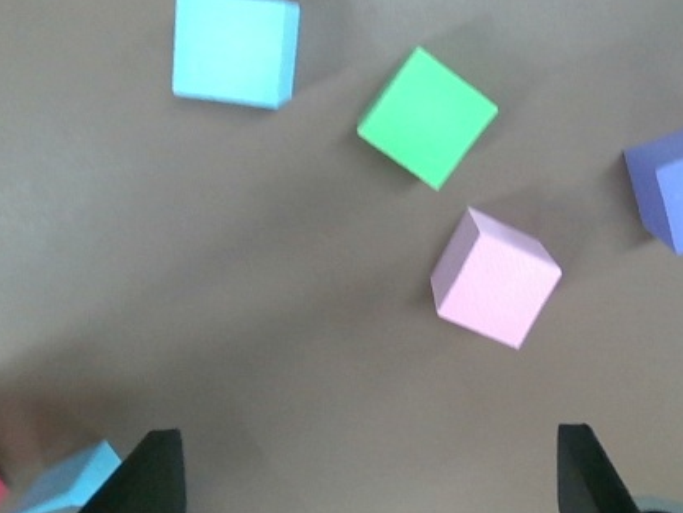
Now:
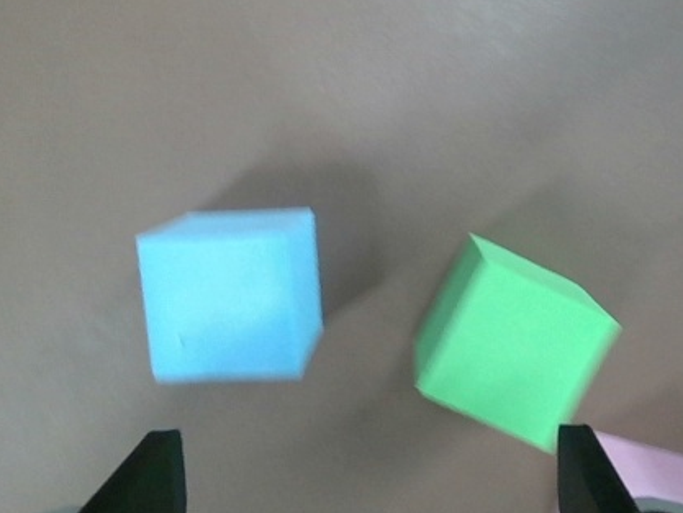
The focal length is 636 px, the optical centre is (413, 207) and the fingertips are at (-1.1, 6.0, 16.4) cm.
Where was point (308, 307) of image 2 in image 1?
[288, 66]
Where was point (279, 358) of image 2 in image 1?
[263, 94]
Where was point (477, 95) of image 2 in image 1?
out of view
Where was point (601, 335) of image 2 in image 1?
[487, 119]
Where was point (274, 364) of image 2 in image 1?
[259, 98]
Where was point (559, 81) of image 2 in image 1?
out of view
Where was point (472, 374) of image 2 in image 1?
[396, 129]
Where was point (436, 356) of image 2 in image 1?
[373, 111]
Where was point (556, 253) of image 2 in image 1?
[470, 70]
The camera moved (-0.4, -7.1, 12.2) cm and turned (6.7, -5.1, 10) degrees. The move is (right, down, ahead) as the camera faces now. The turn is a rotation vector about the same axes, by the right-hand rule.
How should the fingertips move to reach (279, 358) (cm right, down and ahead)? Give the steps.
Match in image 1: (263, 94)
Lens distortion: small
Without the rotation = (263, 94) rotated by (-6.7, 5.1, -10) degrees = (312, 192)
Parallax in y = 192 - 358 = -166 px
Pixels from centre = 192 - 207 = -15 px
Depth = (focal length * move down - pixels from centre * move ahead) / parallax = (636 * (-7.1) - (-15) * 12.2) / (-166) = (-4515.6 - (-183)) / (-166) = -4332.6 / (-166) = 26.1 cm
Right of the camera = (x - centre x) * depth / focal length = (279 - 413) * 26.1 / 636 = -5.5 cm
Down from the camera = (y - centre y) * depth / focal length = (358 - 207) * 26.1 / 636 = 6.2 cm
From the fingertips = (right, down, depth) - fingertips = (-5.5, 6.2, 26.1) - (-1.1, 6.0, 16.4) = (-4.4, 0.2, 9.7) cm
Between the fingers? no
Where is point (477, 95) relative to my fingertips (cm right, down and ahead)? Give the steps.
Match in image 1: out of view, so can't triangulate
Depth ≈ 29.5 cm
Right of the camera = (x - centre x) * depth / focal length = (477 - 413) * 29.5 / 636 = 3.0 cm
Down from the camera = (y - centre y) * depth / focal length = (95 - 207) * 29.5 / 636 = -5.2 cm
From the fingertips = (right, down, depth) - fingertips = (3.0, -5.2, 29.5) - (-1.1, 6.0, 16.4) = (4.1, -11.2, 13.1) cm
Between the fingers? no
